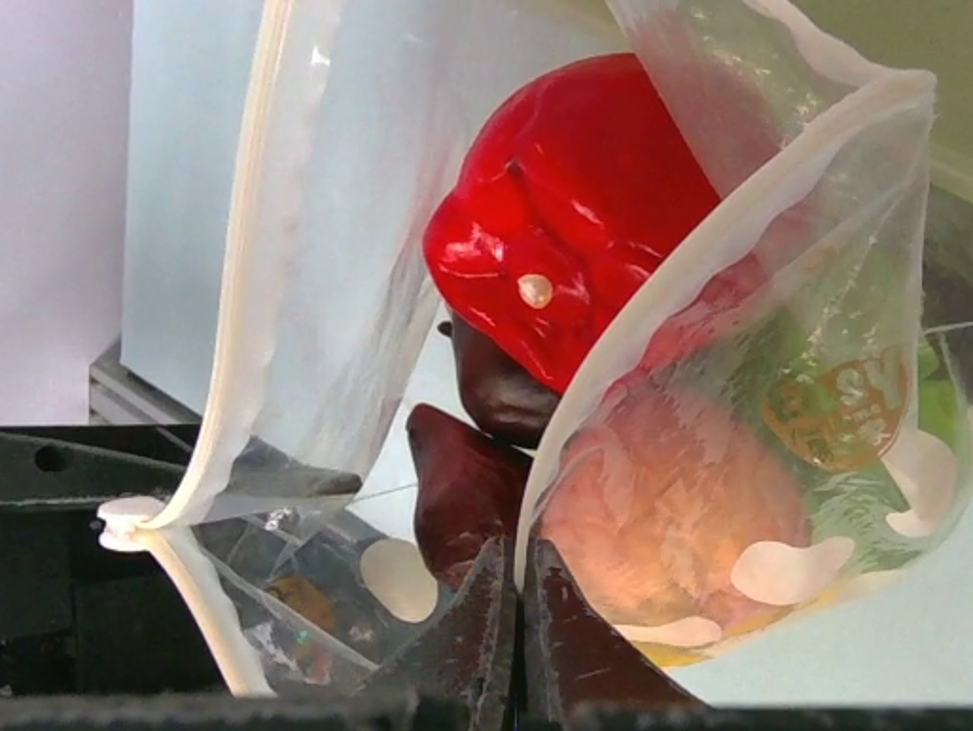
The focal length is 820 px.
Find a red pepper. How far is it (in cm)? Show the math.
Position in the image: (582, 194)
Edges: (470, 322), (658, 96)
Span in pixels = √((658 − 470)² + (322 − 96)²) = 294 px
Real span ≈ 6.0 cm
Distance from the camera = focal length × real span ÷ span in pixels = 820 × 6.0 ÷ 294 = 16.7 cm
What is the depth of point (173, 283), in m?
0.618
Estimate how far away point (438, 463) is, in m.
0.191
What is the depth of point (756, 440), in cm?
16.5
